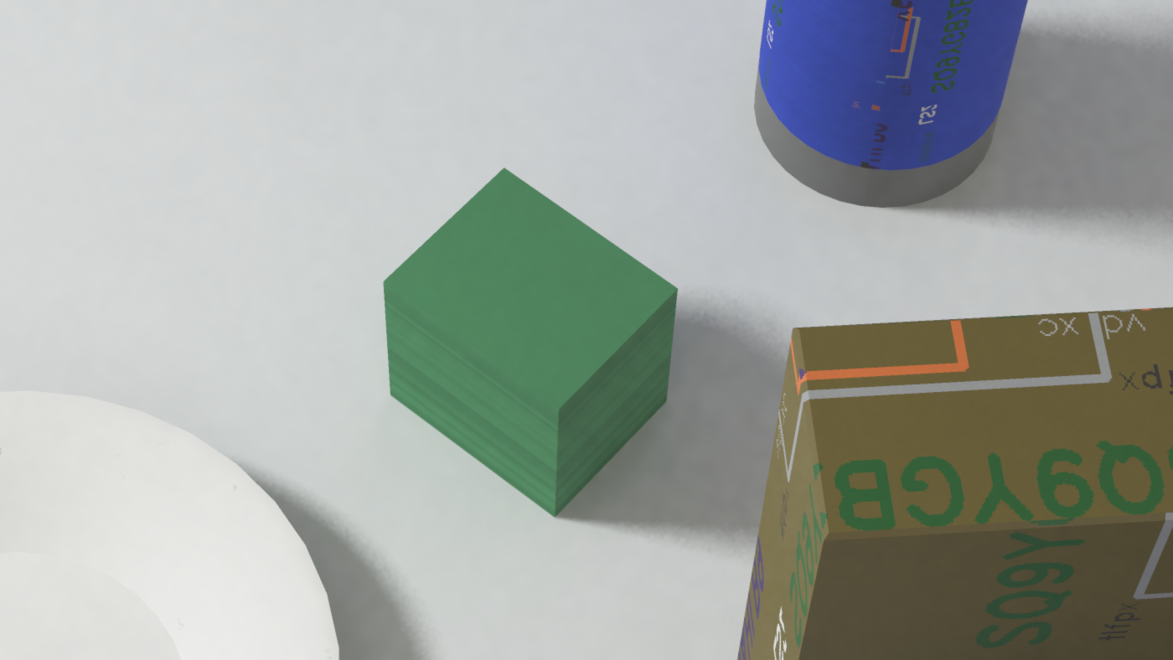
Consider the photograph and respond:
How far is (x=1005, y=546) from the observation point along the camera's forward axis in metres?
0.401

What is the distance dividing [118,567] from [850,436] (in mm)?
228

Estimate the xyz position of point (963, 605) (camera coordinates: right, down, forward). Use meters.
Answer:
(0.057, 0.042, 0.417)

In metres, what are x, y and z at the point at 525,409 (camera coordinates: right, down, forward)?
(-0.013, 0.017, 0.571)

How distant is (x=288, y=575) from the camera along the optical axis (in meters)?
0.569

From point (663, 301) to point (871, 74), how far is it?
75 millimetres

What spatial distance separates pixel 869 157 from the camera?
0.629 metres

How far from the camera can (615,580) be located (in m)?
0.590

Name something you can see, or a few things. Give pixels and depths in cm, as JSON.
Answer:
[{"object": "block", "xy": [529, 340], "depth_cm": 56.8}]

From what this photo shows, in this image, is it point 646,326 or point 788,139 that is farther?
point 788,139

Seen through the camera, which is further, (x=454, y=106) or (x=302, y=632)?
(x=454, y=106)

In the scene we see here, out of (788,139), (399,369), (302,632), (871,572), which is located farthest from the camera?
(788,139)

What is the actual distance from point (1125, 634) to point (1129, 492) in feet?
0.127

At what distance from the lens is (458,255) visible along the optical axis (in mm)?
579

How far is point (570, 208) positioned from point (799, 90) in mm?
61

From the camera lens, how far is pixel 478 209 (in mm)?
586

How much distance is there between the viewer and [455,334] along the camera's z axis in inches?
22.39

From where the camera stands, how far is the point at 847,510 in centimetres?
39.7
